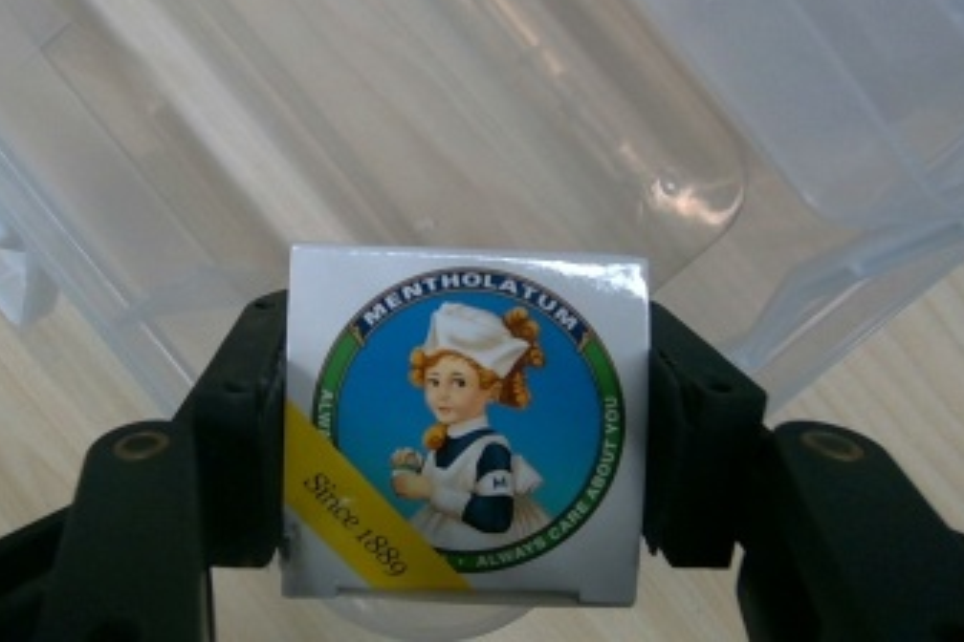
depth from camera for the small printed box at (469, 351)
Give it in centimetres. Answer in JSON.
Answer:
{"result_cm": 8.1}
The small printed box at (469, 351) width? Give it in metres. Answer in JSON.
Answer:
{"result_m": 0.046}
